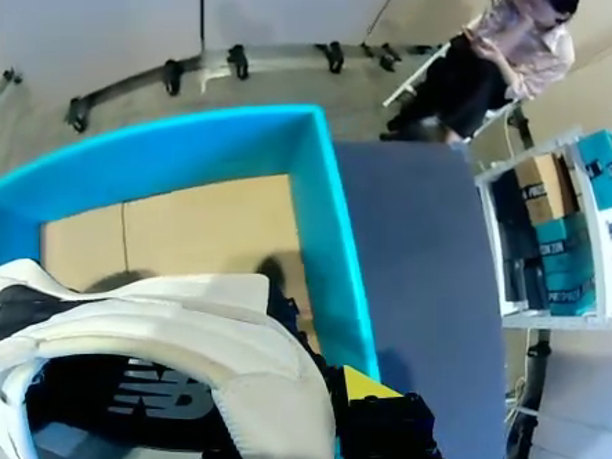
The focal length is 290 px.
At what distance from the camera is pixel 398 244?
381mm

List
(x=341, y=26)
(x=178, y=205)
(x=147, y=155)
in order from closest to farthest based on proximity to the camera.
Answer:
(x=147, y=155), (x=178, y=205), (x=341, y=26)

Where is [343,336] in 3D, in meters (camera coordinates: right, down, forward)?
(0.032, 0.093, 0.239)

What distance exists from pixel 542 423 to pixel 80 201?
218.2 cm

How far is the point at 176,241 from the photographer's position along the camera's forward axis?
0.313 metres

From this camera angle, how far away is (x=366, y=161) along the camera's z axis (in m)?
0.399

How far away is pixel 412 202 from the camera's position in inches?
15.73

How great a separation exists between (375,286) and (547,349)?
175.1 cm

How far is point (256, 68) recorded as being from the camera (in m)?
1.303

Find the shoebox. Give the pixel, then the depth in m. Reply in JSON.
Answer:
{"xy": [318, 241], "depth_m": 0.273}

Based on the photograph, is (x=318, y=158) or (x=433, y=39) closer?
(x=318, y=158)

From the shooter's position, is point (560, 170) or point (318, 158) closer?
point (318, 158)

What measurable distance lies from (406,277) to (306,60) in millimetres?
1412

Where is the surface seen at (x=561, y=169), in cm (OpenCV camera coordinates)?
(108.8, -30.2, 87.7)

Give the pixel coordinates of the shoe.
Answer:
(138,335)

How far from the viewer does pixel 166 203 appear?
1.046 ft

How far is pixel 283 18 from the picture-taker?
3.520 feet

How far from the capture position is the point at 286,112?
22.8cm

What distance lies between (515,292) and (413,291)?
1164 millimetres
